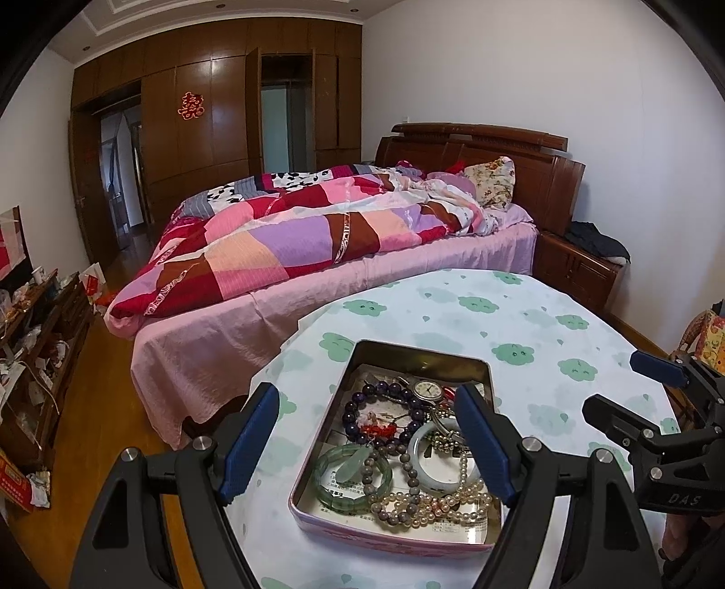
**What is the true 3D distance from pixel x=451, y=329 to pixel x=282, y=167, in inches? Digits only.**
152.7

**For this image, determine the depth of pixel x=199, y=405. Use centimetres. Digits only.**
70.8

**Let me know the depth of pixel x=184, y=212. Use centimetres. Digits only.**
123.9

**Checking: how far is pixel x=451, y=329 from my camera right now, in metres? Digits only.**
0.388

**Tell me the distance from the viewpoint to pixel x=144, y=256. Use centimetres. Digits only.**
242.6

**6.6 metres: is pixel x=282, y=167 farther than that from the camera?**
No.

